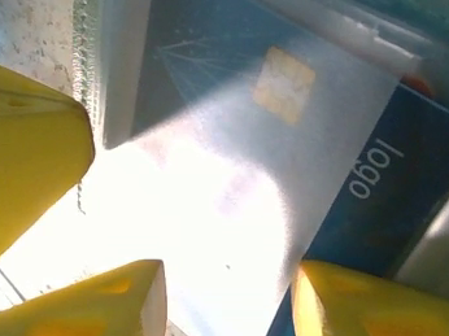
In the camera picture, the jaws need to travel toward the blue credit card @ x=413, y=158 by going up.
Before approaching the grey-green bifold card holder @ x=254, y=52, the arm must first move 0 cm right and 4 cm up.
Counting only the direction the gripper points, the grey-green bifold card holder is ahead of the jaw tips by 1 cm.
